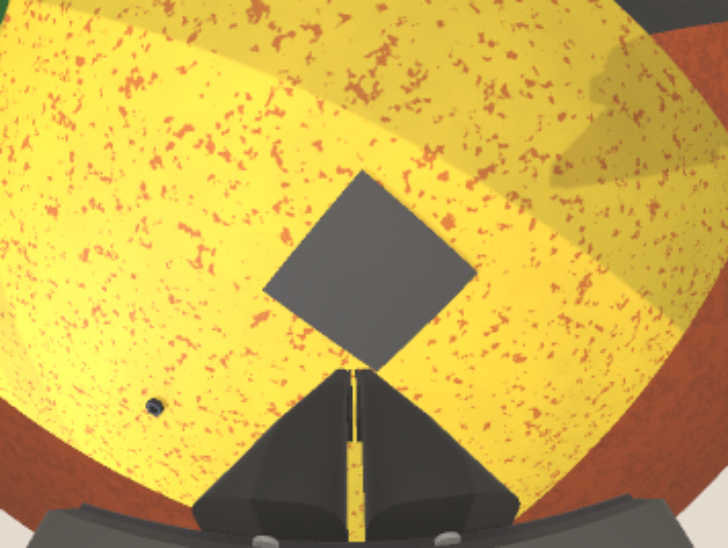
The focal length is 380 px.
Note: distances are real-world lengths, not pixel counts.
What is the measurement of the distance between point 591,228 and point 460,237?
0.091 meters

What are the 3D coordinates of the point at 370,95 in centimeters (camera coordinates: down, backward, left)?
(-9.2, -18.2, -0.4)

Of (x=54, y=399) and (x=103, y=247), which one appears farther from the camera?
(x=54, y=399)

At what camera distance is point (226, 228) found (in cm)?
20.6

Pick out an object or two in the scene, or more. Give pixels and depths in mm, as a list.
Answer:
- tile (370,274): 216 mm

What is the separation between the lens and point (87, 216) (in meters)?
0.198

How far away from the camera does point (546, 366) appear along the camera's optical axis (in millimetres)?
249

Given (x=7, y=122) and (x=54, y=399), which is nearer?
(x=7, y=122)

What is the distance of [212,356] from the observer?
0.778 feet

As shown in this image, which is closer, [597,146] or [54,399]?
[597,146]

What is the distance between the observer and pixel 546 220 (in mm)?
209

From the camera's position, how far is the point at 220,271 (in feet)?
0.706

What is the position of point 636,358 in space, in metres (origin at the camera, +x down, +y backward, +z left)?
(0.070, -0.252, -0.226)

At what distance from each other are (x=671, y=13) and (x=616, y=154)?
42.4cm

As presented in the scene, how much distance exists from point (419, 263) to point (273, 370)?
118mm

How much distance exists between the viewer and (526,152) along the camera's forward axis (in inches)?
7.63

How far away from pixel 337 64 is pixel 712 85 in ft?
5.986

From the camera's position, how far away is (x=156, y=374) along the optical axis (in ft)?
0.797
